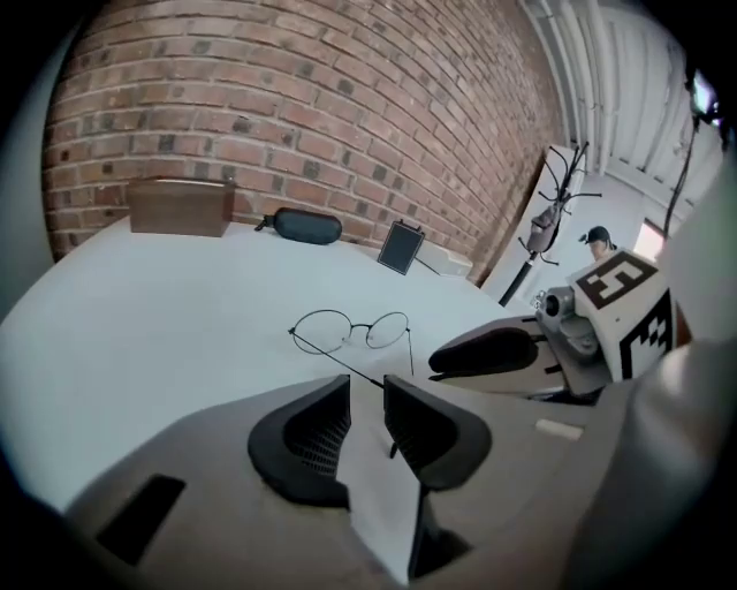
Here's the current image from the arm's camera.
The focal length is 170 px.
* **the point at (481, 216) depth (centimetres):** 81.9
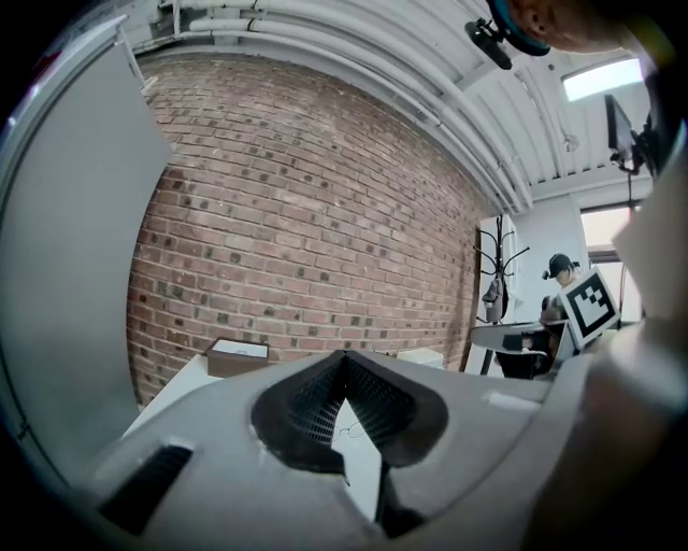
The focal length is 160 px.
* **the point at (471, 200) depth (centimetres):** 131.1
